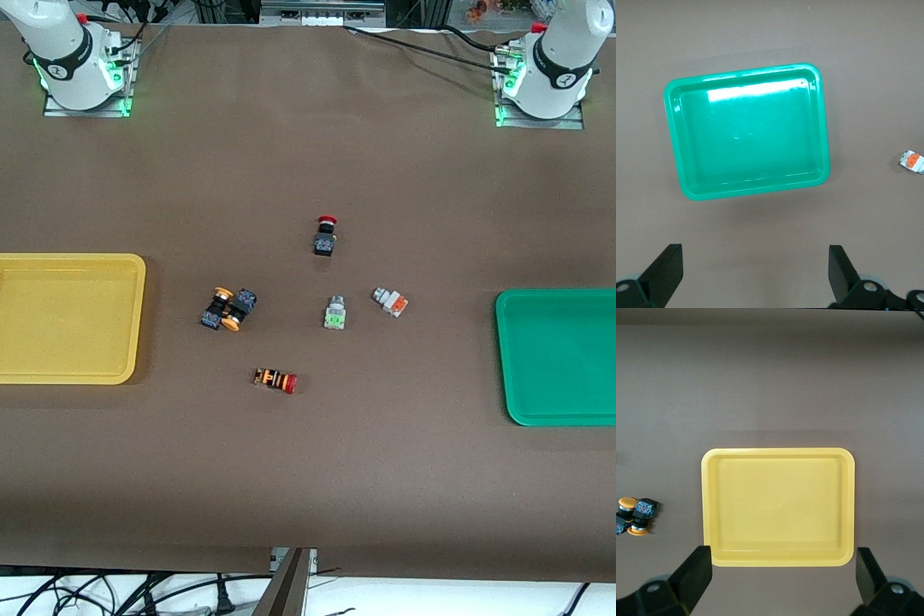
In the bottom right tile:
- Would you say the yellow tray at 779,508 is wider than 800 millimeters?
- No.
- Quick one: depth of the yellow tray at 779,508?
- Around 0.574 meters.
